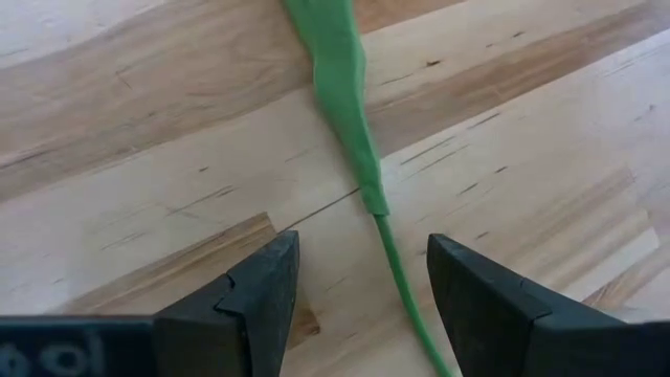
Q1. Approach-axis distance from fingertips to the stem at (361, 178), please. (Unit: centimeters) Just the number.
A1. 1.5

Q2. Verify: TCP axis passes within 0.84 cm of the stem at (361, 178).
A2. No

